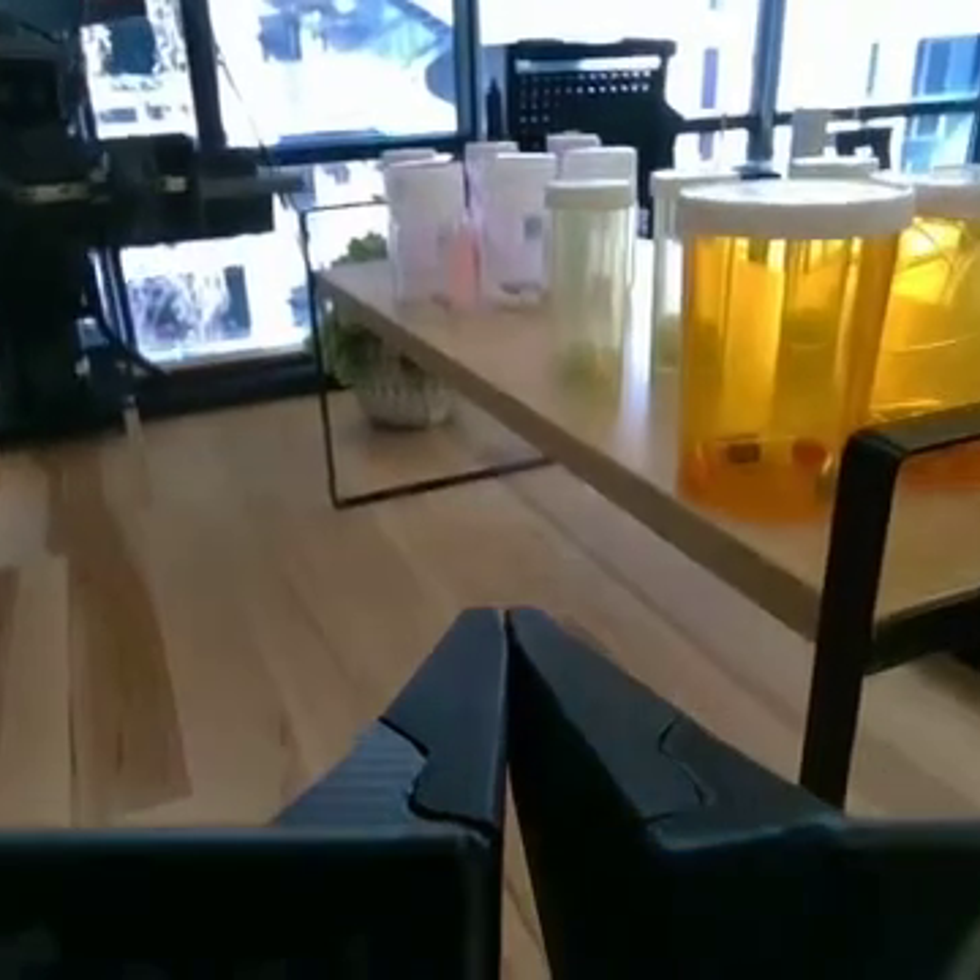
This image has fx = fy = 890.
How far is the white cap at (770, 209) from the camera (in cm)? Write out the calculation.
Physical size: about 4.5 cm
Edge pixels: (679, 209), (913, 209)
Size in pixels = 913 - 679 = 234 px
Depth = focal length * physical size / size in pixels = 890 * 4.5 / 234 = 17.1 cm
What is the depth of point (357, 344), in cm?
62.4
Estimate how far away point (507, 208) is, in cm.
36.6
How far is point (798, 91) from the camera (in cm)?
418.5
